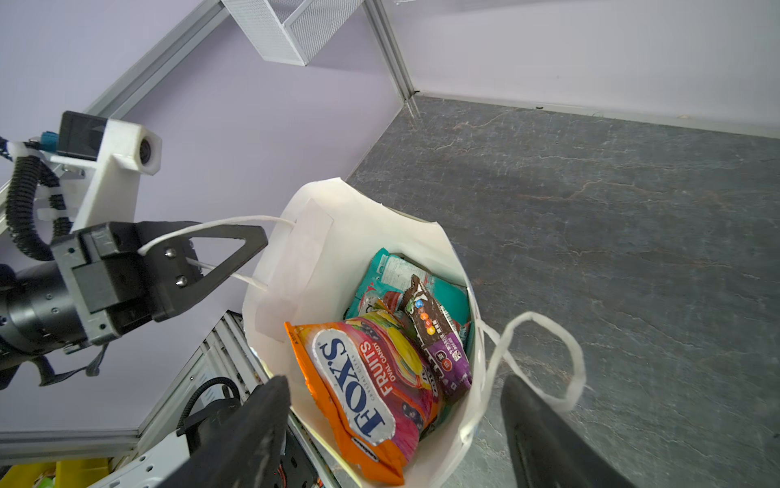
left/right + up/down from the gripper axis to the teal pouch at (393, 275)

The gripper should go 0.1 centimetres to the left and 10.3 centimetres down.

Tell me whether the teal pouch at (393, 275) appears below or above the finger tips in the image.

The teal pouch at (393, 275) appears above the finger tips in the image.

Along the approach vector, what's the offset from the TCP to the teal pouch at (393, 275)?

Something like 22.1 centimetres.

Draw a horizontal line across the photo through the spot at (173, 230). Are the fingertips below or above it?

The fingertips appear below the spot at (173, 230) in the photo.

